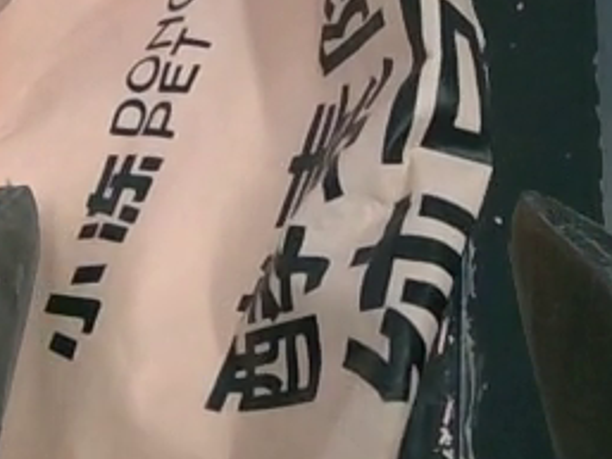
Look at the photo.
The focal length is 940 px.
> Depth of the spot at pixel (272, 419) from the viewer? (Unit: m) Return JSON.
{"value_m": 0.121}
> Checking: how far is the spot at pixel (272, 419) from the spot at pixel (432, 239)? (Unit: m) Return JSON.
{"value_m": 0.031}
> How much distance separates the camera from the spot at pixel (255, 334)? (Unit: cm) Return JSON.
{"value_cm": 12.6}
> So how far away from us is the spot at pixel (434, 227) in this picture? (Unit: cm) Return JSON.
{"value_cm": 11.2}
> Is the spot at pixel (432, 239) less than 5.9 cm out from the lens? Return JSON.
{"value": false}
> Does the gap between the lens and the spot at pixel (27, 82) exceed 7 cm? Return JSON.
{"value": true}
